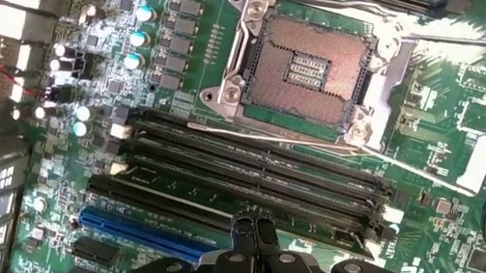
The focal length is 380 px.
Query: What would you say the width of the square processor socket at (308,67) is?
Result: The square processor socket at (308,67): about 0.057 m.
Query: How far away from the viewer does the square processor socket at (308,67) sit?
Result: I'd say 0.202 m.
